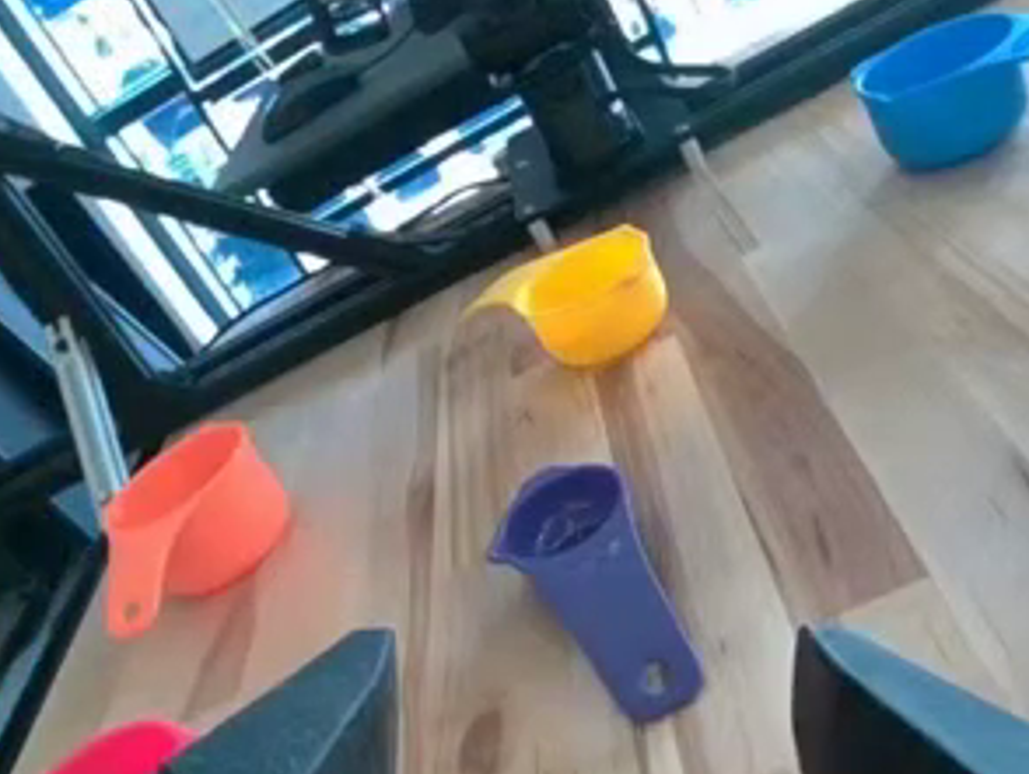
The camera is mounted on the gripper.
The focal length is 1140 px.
<question>To approach the orange cup at (204, 509) from the side away from the yellow cup at (586, 295), do I come in from the left or right, in the camera view? Answer in JSON.</question>
<answer>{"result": "left"}</answer>
<question>Suppose the photo fades out column by column, beginning on the left. Is the orange cup at (204, 509) gone before the middle of the picture? Answer in JSON.</question>
<answer>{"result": "yes"}</answer>
